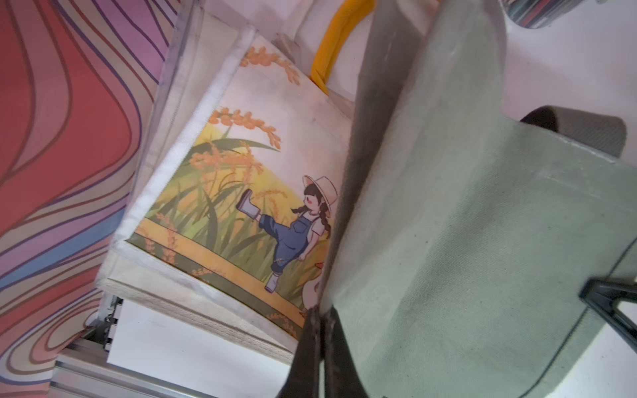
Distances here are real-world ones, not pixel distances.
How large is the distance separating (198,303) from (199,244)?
8.0 cm

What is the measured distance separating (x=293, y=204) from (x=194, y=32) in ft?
0.65

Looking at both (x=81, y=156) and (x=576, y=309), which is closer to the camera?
(x=576, y=309)

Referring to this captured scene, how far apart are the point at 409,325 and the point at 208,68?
0.958 ft

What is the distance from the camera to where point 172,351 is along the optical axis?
0.30m

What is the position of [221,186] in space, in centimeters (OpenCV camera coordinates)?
(-10.3, -0.8, 23.3)

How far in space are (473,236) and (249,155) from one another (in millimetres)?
210

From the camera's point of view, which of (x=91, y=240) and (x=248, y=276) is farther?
(x=91, y=240)

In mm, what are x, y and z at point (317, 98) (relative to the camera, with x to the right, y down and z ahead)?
(-3, -95, 232)

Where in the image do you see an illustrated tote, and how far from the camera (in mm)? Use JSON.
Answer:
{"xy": [247, 193], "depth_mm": 238}

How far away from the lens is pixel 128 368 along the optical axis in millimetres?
302

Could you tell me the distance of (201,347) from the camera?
0.992ft

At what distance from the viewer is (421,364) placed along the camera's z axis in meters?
0.18

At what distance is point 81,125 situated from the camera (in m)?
0.22

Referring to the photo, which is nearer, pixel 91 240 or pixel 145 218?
pixel 145 218

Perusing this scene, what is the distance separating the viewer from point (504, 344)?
0.609 ft

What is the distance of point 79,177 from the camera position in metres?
0.24

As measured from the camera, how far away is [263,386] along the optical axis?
0.31 meters
